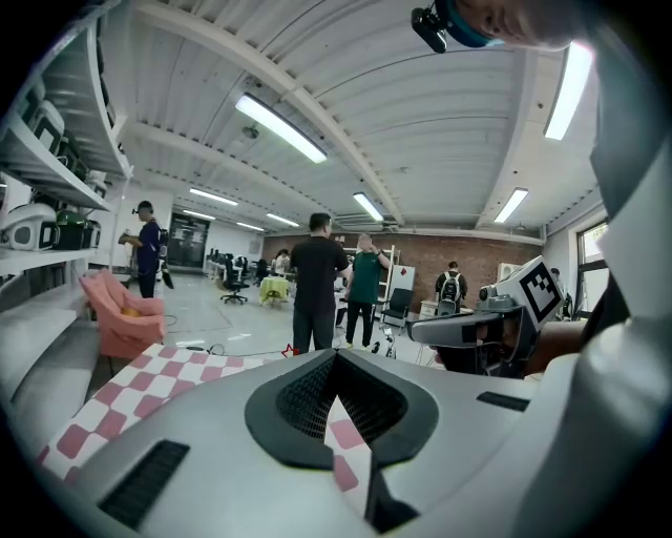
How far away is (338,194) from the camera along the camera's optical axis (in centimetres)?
346.6

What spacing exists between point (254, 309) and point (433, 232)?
4744mm

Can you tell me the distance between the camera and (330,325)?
1342 millimetres

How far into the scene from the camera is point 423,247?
3.929m

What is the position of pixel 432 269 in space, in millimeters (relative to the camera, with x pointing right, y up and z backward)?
(2549, 17, -3774)

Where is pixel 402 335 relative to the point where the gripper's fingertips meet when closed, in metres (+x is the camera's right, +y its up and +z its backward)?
(1.405, -1.311, -2.903)

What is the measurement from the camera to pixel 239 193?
374.7cm

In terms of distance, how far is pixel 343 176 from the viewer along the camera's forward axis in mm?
2662

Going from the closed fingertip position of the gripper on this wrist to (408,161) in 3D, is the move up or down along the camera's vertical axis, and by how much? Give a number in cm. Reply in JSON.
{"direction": "up", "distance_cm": 164.7}

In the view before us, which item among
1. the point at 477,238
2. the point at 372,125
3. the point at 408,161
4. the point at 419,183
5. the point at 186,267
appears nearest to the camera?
the point at 372,125

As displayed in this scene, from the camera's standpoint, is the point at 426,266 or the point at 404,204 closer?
the point at 404,204

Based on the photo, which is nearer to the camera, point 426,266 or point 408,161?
point 408,161

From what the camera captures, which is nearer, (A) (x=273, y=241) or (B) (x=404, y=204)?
(B) (x=404, y=204)

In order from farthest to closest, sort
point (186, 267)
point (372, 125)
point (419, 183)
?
point (186, 267) → point (419, 183) → point (372, 125)

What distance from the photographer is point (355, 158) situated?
190.3 cm

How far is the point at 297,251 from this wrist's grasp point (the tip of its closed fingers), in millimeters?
1285

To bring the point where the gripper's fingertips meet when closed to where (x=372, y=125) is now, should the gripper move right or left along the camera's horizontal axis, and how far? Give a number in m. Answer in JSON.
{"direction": "right", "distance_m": 0.433}

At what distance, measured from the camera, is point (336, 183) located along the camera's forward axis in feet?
9.713

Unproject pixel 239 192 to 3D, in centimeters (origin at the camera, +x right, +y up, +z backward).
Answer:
(-256.6, 210.2, -368.3)

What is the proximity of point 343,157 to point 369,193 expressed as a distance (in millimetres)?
1219

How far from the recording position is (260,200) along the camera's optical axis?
411.9cm

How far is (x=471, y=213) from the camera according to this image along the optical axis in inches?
111.02

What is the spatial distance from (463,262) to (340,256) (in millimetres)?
3774

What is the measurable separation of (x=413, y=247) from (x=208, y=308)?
510.7 cm

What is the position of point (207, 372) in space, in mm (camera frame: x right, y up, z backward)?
(-411, -331, -376)

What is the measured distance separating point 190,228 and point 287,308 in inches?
175.27

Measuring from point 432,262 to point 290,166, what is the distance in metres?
3.964
